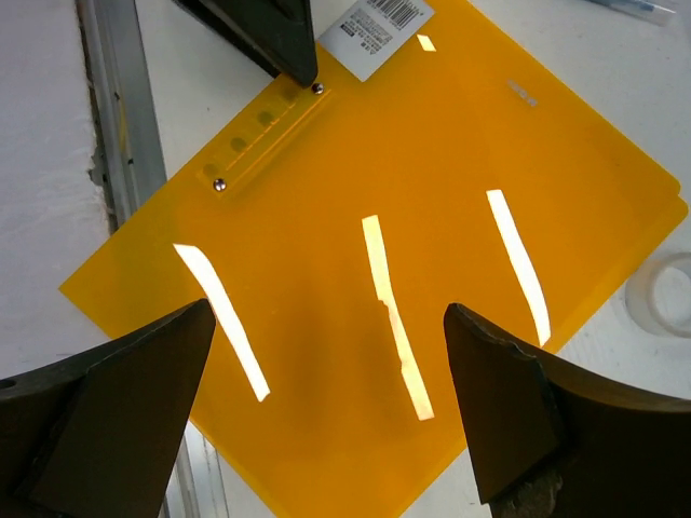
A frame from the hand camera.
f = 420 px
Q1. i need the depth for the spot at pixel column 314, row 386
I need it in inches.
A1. 10.1 inches

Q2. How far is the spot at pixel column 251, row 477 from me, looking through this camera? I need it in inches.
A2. 9.9 inches

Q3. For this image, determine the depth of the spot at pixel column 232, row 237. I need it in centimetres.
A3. 26.9 centimetres

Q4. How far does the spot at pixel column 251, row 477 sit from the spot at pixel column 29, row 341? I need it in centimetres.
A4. 16.6 centimetres

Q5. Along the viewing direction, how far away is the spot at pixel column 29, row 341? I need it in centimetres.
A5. 26.7 centimetres

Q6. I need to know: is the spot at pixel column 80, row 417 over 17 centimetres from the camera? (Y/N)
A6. N

